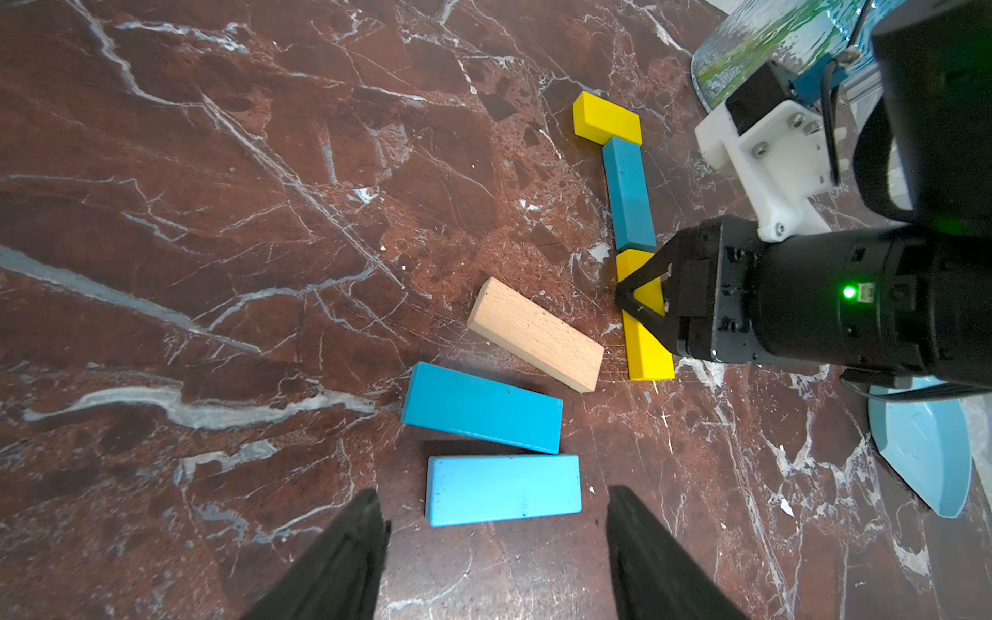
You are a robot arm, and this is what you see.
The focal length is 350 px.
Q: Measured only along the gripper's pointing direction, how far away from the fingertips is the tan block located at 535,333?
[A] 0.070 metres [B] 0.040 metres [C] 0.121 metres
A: [C] 0.121 metres
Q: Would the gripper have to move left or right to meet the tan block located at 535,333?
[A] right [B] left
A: [A] right
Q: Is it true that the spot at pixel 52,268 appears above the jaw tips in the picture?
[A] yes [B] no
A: [A] yes
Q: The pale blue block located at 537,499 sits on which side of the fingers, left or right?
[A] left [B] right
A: [B] right
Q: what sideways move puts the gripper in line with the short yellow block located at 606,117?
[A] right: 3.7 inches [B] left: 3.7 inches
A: [A] right: 3.7 inches
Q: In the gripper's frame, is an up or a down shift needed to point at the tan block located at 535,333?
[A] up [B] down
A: [B] down
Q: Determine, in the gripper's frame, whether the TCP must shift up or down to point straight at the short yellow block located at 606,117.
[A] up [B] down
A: [A] up
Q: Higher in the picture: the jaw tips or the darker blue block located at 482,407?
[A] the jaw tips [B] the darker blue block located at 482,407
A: [B] the darker blue block located at 482,407
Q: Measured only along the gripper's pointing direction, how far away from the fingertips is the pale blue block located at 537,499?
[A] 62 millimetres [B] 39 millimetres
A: [A] 62 millimetres
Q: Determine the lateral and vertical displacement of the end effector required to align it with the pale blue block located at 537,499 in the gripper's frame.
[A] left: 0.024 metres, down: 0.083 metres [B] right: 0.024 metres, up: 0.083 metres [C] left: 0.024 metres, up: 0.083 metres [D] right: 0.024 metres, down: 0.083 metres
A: [D] right: 0.024 metres, down: 0.083 metres
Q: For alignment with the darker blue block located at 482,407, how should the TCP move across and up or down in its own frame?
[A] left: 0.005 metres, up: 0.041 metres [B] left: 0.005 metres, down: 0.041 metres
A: [B] left: 0.005 metres, down: 0.041 metres
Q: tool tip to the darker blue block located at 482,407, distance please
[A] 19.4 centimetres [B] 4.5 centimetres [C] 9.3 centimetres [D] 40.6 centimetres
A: [C] 9.3 centimetres
